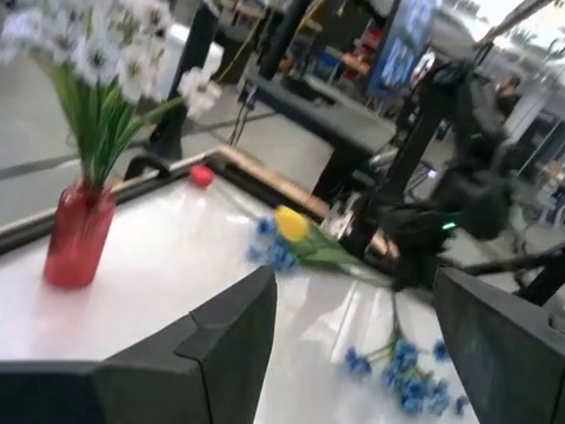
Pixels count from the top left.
How far does the arm still need to advance before the fingertips are even with the red vase @ (84, 212) in mm?
286
Say whether the arm needs to shift left or right to align with the red vase @ (84, 212).
left
